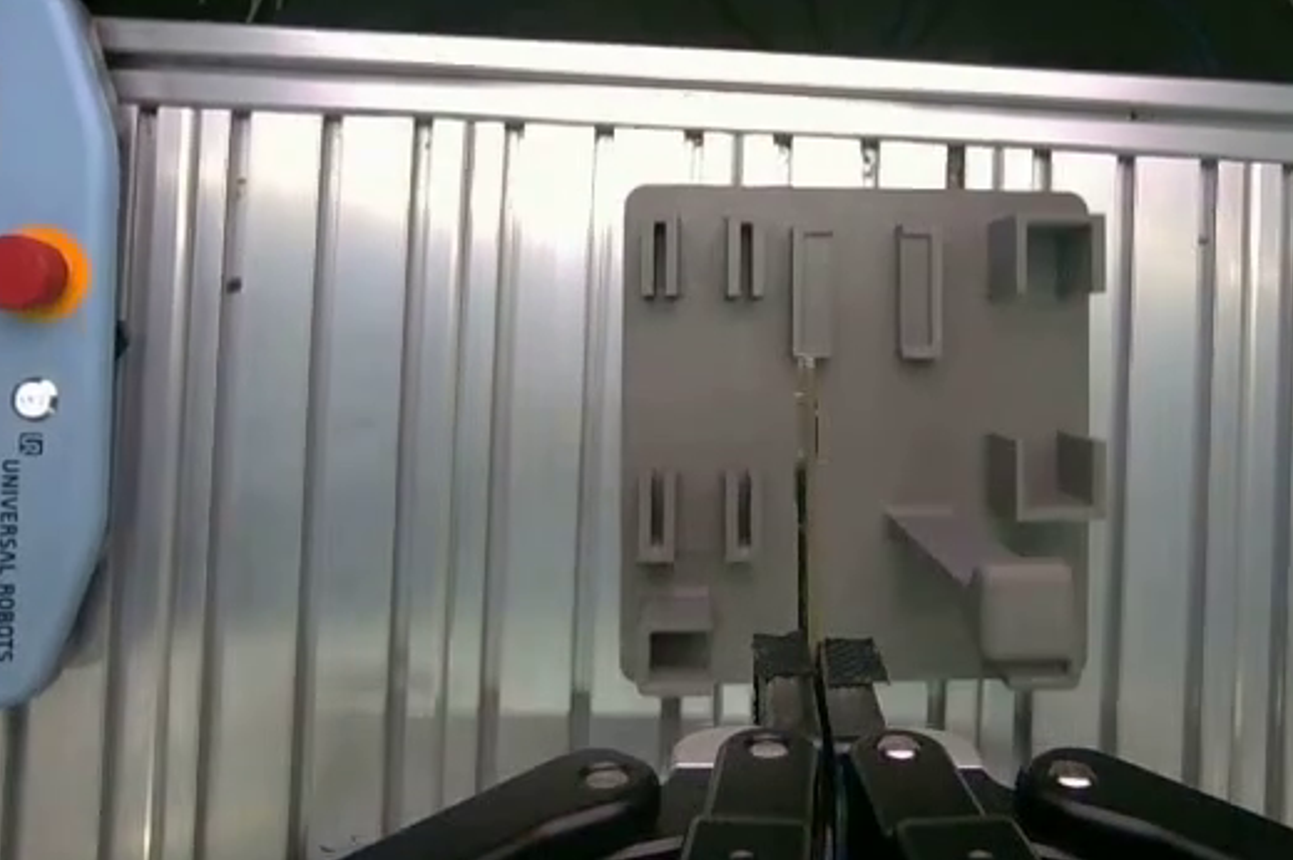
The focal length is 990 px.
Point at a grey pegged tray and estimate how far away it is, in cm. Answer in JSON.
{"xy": [953, 413], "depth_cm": 43.7}
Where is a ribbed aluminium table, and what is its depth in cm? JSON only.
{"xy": [406, 513], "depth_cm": 43.0}
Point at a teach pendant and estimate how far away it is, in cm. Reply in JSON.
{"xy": [21, 436], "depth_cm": 38.7}
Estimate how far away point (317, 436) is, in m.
0.43
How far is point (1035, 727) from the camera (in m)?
0.44
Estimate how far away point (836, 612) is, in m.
0.43
